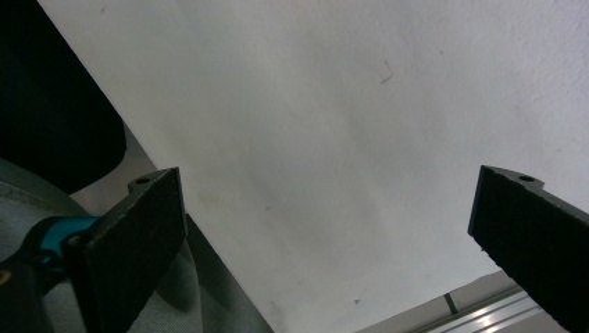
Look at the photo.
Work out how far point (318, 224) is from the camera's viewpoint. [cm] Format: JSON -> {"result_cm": 14}
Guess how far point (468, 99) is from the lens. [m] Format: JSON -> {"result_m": 0.13}
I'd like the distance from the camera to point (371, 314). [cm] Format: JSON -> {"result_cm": 15}
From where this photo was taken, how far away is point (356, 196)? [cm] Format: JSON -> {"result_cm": 14}
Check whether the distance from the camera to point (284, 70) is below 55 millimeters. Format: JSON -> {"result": false}
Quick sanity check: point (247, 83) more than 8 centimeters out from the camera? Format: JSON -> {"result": true}
